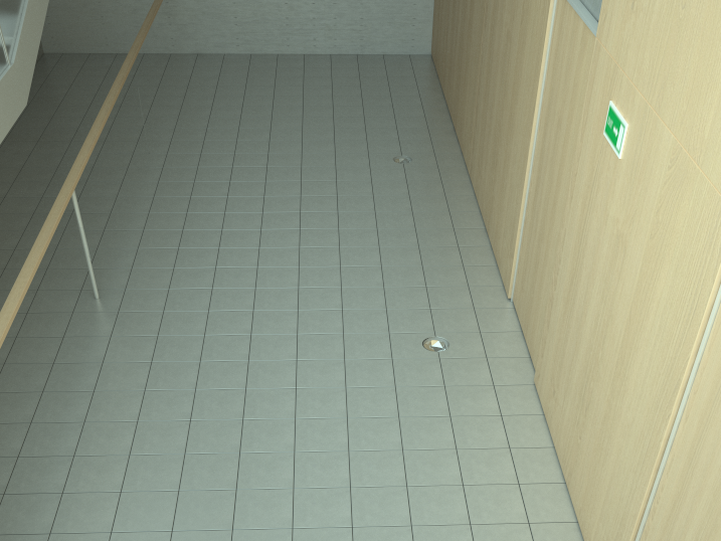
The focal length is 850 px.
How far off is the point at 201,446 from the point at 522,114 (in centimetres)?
315

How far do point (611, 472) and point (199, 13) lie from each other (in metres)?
8.97

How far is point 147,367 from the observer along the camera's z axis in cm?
576

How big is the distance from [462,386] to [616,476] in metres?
1.79

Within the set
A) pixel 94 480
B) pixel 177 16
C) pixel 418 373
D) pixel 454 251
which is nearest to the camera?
pixel 94 480

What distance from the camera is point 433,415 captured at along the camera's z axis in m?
5.33

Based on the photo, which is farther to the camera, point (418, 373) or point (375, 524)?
point (418, 373)

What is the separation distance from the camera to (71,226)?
24.8ft

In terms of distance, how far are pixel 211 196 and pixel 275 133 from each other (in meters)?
1.57

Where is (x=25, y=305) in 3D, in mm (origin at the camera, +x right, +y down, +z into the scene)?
(-2432, 258, 6447)

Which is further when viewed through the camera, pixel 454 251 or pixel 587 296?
pixel 454 251

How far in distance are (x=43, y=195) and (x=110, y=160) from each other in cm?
89

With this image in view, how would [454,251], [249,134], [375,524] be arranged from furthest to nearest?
[249,134], [454,251], [375,524]

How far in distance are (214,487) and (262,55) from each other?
7.85 meters

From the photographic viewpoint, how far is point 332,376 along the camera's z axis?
569 cm

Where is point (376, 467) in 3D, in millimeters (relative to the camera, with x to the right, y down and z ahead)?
(92, 1109, 4887)

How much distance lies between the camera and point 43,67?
11.1 metres

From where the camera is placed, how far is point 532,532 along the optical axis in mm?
4416

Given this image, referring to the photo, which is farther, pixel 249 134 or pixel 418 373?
pixel 249 134

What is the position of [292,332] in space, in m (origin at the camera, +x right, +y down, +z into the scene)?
(-0.48, 0.43, 6.16)

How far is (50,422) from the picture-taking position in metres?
5.23

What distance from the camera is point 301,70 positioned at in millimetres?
11167

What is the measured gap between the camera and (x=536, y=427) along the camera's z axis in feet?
17.2
